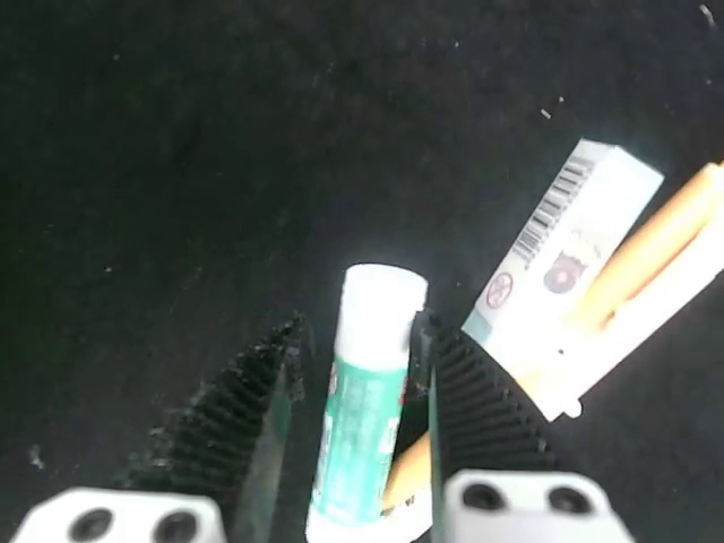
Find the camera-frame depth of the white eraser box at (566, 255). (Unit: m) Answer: That's 0.123 m.
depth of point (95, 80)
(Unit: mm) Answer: Around 116 mm.
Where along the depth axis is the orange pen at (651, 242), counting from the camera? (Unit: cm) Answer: It's roughly 13.0 cm from the lens.
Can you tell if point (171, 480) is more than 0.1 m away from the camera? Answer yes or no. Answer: no
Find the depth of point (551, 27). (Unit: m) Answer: 0.121 m.
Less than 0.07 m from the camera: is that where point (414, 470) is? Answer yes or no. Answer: no
